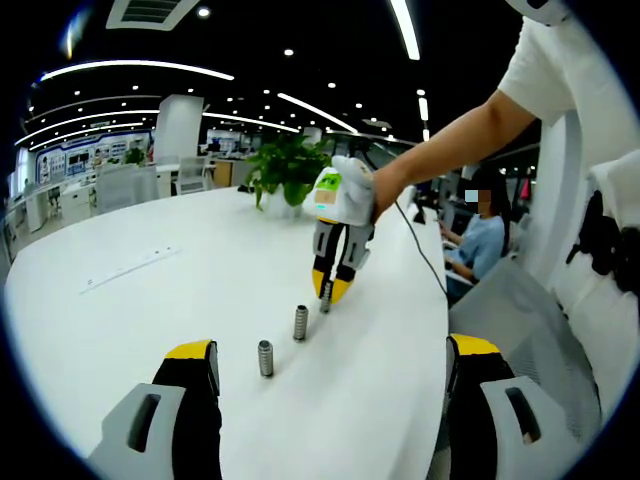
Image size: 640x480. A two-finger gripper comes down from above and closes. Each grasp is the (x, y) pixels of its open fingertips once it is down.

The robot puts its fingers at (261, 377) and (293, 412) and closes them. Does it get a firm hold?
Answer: No

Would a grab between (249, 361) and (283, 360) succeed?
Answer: Yes

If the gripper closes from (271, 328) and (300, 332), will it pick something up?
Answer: No

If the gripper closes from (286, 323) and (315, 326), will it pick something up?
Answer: Yes

